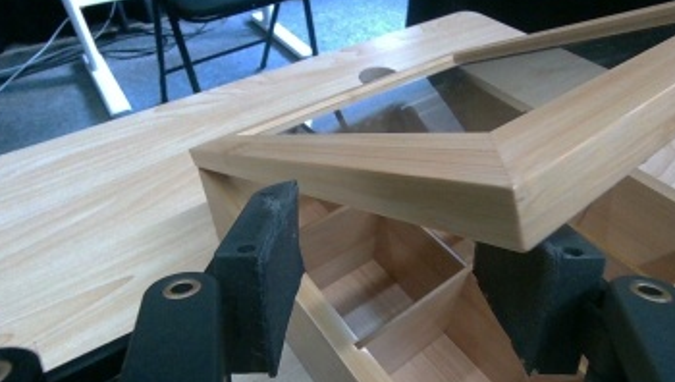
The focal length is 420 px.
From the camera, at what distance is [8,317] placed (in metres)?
0.266

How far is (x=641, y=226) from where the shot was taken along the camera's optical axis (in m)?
0.263

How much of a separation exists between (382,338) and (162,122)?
12.92 inches

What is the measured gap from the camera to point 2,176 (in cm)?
35.9

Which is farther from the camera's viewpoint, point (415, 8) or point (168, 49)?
point (168, 49)

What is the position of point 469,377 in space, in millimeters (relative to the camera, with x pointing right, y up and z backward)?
(75, -106, -232)

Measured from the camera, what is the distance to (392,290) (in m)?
0.274

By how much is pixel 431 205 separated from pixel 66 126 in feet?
5.367

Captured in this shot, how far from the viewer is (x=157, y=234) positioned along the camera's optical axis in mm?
315

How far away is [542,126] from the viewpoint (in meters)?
0.089

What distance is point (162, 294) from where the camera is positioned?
6.8cm

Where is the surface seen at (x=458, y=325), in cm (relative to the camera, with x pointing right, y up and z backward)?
(6.9, -7.7, -23.5)

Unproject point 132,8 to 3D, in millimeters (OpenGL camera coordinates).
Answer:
(-900, 799, -1883)

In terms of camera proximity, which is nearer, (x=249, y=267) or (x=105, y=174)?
(x=249, y=267)

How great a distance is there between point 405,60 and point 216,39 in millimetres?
1586

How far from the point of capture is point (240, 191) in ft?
0.790

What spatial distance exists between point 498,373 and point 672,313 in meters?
0.186

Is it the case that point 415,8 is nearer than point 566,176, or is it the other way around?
point 566,176

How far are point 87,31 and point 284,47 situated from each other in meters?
0.730

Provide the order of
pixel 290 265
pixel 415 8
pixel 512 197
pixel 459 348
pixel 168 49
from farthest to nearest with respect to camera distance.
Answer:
pixel 168 49, pixel 415 8, pixel 459 348, pixel 290 265, pixel 512 197

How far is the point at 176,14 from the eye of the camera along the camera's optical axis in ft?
3.578

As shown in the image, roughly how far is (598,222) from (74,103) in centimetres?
169.7

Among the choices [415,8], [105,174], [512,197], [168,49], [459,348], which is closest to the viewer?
[512,197]
